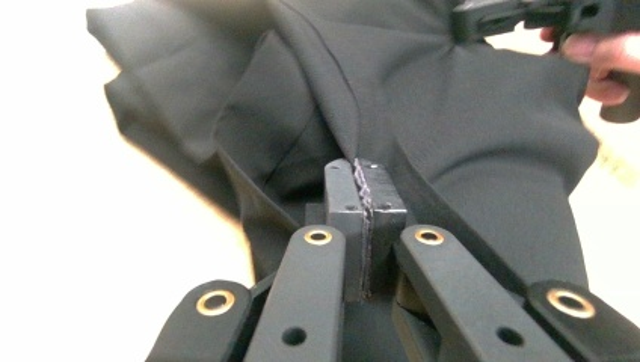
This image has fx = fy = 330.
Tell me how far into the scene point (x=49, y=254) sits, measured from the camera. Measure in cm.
roughly 12.5 centimetres
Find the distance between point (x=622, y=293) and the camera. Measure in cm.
roughly 21.1 centimetres
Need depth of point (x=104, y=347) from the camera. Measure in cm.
roughly 11.7 centimetres
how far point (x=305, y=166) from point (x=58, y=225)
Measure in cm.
roughly 10.6 centimetres
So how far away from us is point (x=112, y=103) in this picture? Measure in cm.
roughly 15.9 centimetres
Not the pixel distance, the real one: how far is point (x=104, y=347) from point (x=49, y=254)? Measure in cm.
roughly 4.2 centimetres
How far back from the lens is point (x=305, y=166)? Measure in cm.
roughly 16.3 centimetres
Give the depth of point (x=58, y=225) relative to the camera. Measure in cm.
roughly 13.0 centimetres
